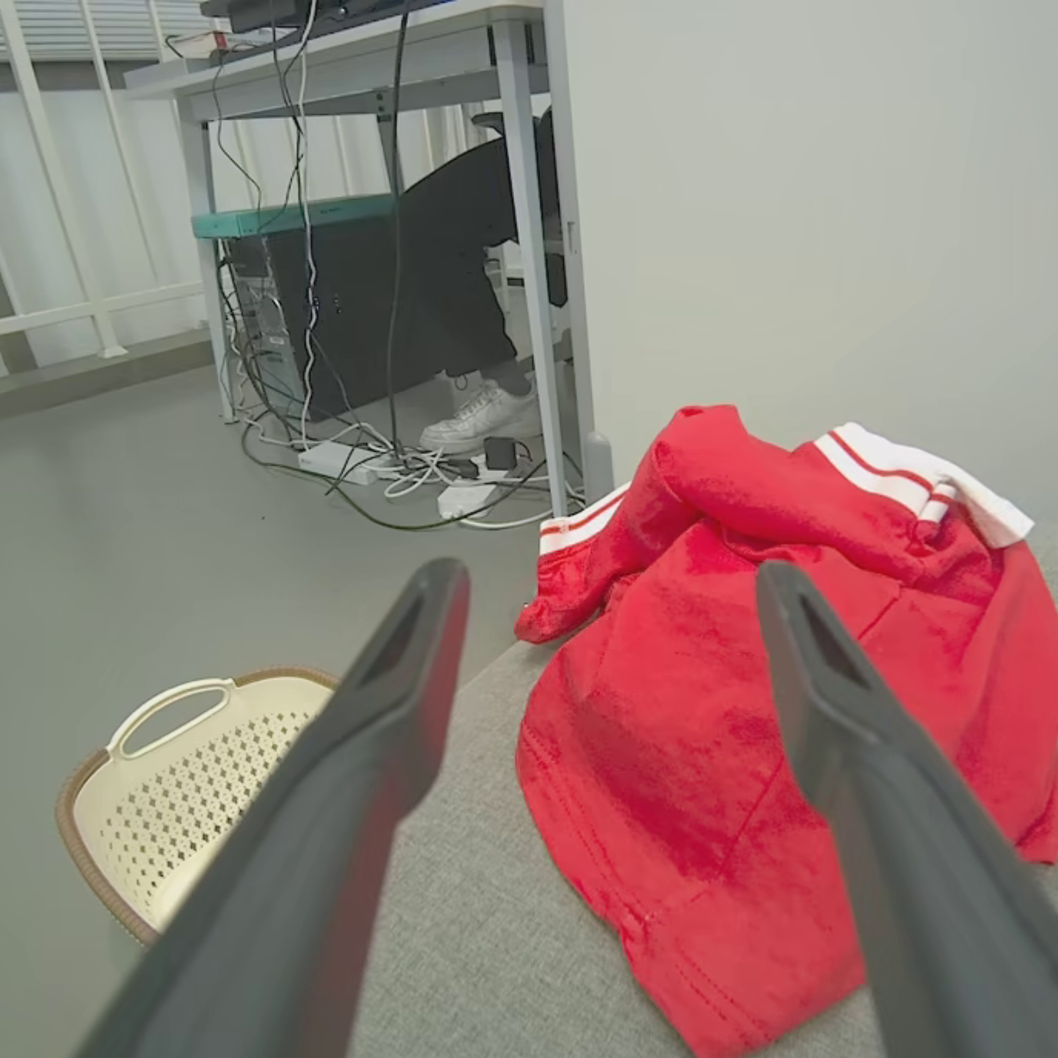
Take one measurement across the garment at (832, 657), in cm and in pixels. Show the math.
True size ≈ 23.4 cm
Edge pixels: (545, 843), (1031, 530)
Size in pixels = sqrt((1031 - 545)^2 + (843 - 530)^2) = 578 px
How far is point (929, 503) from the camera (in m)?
0.320
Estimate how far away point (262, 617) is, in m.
1.214
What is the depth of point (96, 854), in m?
0.615
